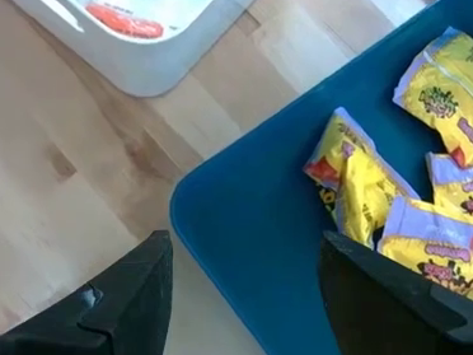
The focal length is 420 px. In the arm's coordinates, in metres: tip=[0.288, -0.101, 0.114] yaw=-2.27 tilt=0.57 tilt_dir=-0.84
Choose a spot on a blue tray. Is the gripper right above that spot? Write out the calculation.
Blue tray: at (248, 214)
Spot straight below the gripper: (216, 262)
Gap right in the picture ≈ 0.019 m
Gap up in the picture ≈ 0.027 m
Picture right, in the arm's axes = (cos(yaw), sin(yaw)) = (cos(-2.27), sin(-2.27)) = (-0.644, -0.765)
Picture up, in the arm's axes = (-sin(yaw), cos(yaw)) = (0.765, -0.644)
Move = gap right × picture right + gap up × picture up = 0.019 × (-0.644, -0.765) + 0.027 × (0.765, -0.644) = (0.008, -0.032) m
Target = tip + move = (0.288, -0.101) + (0.008, -0.032) = (0.296, -0.133) m
Length of the move = √(0.008² + (-0.032)²) = 0.033 m
Lined up (within 0.02 m)? 0.033 ≥ 0.02, so no
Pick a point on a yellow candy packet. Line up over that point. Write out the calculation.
Yellow candy packet: at (463, 250)
Spot straight below the gripper: (216, 262)
Gap right in the picture ≈ 0.137 m
Gap up in the picture ≈ 0.007 m
Picture right, in the arm's axes = (cos(yaw), sin(yaw)) = (cos(-2.27), sin(-2.27)) = (-0.644, -0.765)
Picture up, in the arm's axes = (-sin(yaw), cos(yaw)) = (0.765, -0.644)
Move = gap right × picture right + gap up × picture up = 0.137 × (-0.644, -0.765) + 0.007 × (0.765, -0.644) = (-0.083, -0.109) m
Target = tip + move = (0.288, -0.101) + (-0.083, -0.109) = (0.205, -0.210) m
Length of the move = √((-0.083)² + (-0.109)²) = 0.137 m
Lined up before moving (within 0.02 m)? 0.137 ≥ 0.02, so no
